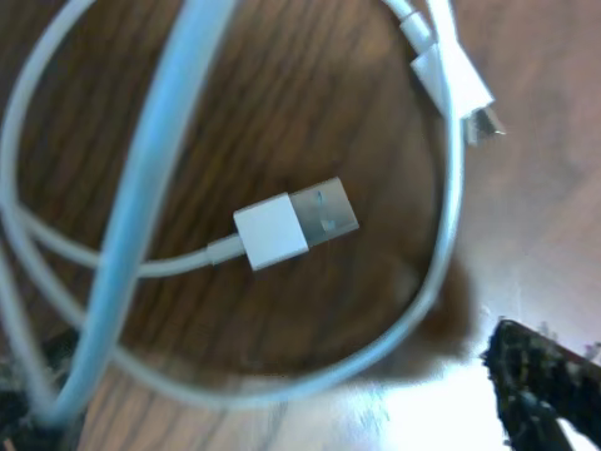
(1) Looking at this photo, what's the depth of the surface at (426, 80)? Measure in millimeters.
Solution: It's roughly 95 millimeters from the lens.
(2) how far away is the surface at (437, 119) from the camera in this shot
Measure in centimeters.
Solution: 10 centimeters from the camera.
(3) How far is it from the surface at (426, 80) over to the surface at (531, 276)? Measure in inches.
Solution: Looks like 2 inches.
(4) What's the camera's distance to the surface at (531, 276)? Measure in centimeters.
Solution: Around 10 centimeters.
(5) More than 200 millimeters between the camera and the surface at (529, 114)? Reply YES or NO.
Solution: NO
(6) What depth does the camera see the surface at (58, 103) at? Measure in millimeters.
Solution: 90 millimeters from the camera.
